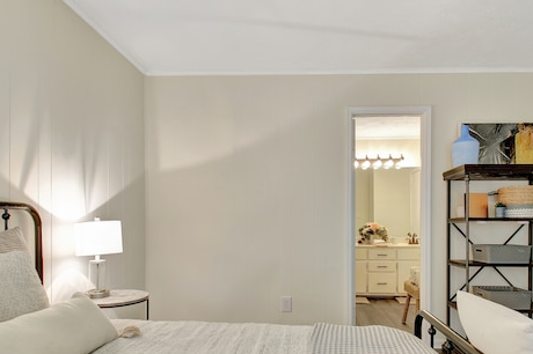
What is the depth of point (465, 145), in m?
2.852
